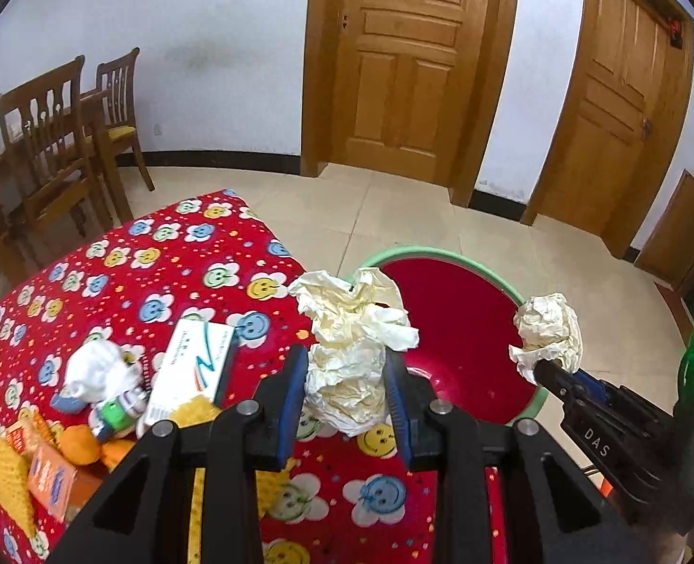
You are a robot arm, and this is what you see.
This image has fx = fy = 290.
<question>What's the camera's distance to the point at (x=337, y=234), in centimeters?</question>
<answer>Approx. 126 centimeters</answer>
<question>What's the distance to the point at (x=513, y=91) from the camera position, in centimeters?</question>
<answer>Approx. 102 centimeters</answer>
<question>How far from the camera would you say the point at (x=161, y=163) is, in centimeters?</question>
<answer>Approx. 171 centimeters</answer>
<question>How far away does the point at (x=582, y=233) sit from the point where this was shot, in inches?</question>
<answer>Approx. 60 inches</answer>
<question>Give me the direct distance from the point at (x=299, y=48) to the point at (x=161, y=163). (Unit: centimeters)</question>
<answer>Approx. 131 centimeters</answer>
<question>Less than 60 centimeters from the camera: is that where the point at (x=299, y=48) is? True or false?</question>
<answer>False</answer>
